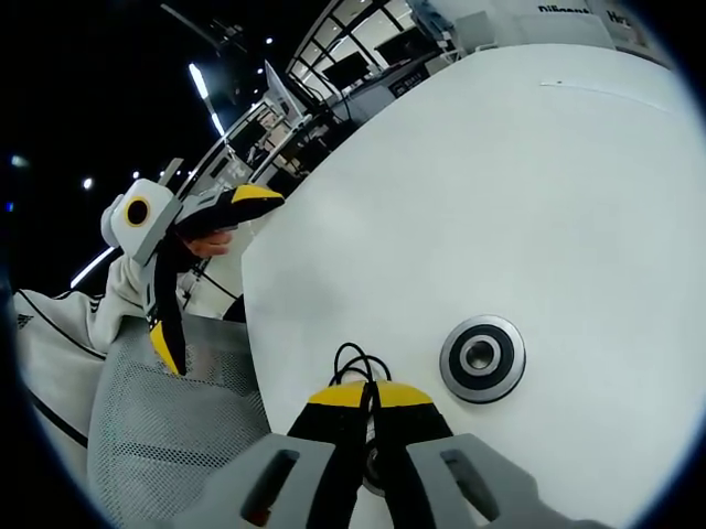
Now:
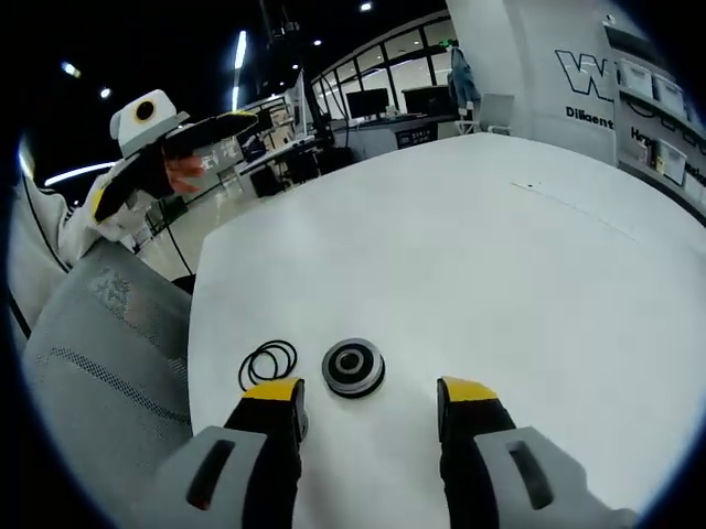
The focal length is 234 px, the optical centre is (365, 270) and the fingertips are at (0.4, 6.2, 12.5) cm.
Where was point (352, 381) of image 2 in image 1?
[491, 385]
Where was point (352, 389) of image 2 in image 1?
[493, 395]
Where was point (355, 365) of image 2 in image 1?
[491, 359]
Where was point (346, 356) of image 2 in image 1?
[473, 348]
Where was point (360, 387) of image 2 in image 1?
[503, 389]
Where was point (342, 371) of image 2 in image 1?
[473, 374]
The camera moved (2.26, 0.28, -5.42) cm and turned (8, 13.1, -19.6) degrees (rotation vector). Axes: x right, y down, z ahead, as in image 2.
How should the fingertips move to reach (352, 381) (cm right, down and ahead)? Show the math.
In image 1: (491, 385)
Lens distortion: too large to triangulate
Depth: about 13.4 cm
Right of the camera: about -0.8 cm
Down from the camera: about 7.0 cm
From the fingertips = (right, down, depth) - fingertips = (-0.8, 7.0, 13.4) - (0.4, 6.2, 12.5) = (-1.2, 0.8, 0.9) cm
Between the fingers? maybe
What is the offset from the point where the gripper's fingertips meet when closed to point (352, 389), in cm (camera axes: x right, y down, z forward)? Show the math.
In image 1: (493, 395)
Lens distortion: too large to triangulate
Depth: about 13.1 cm
Right of the camera: about -0.8 cm
Down from the camera: about 7.4 cm
From the fingertips = (right, down, depth) - fingertips = (-0.8, 7.4, 13.1) - (0.4, 6.2, 12.5) = (-1.2, 1.2, 0.6) cm
Between the fingers? maybe
